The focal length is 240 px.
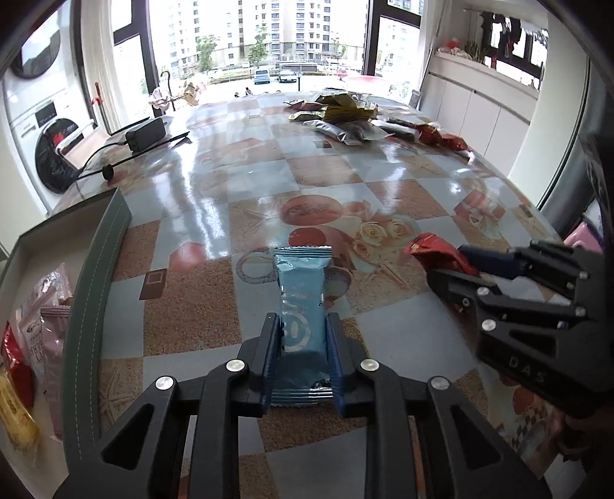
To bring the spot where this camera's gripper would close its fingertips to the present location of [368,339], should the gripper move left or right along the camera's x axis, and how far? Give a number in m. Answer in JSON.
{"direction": "right", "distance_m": 0.036}

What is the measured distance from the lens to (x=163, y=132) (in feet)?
1.003

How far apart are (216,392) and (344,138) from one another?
10.91 inches

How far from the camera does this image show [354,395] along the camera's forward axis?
66 millimetres

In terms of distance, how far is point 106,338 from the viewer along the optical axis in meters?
0.107

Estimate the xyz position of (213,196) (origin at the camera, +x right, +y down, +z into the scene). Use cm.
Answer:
(-7.8, -5.7, 19.2)

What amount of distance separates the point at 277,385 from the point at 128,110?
195.1cm

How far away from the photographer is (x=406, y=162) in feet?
0.793

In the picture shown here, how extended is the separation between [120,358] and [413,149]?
1.230ft

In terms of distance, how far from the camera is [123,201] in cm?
16.1

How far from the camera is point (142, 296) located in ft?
0.421

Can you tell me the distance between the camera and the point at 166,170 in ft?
0.751

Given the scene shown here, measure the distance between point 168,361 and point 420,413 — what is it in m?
0.121

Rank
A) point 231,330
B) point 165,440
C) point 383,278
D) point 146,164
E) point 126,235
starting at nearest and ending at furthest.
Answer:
point 165,440
point 231,330
point 383,278
point 126,235
point 146,164

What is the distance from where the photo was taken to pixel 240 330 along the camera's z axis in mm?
120

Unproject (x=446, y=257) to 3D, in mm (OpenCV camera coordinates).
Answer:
(89, -3, 126)

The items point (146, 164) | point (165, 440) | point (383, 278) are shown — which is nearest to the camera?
point (165, 440)

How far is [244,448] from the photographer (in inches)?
3.20

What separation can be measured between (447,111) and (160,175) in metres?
1.874

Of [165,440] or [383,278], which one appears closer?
[165,440]

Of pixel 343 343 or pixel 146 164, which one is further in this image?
pixel 146 164

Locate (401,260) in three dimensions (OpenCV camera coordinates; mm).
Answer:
(68, -1, 151)

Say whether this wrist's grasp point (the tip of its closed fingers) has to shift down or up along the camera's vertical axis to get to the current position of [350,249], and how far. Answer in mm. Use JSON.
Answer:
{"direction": "up", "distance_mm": 43}

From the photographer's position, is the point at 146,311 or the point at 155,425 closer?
the point at 155,425

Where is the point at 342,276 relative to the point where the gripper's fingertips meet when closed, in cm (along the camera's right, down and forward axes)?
(2.5, -2.6, 1.2)

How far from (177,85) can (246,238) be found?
62.57 inches

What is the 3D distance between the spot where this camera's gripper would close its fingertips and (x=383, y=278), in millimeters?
58
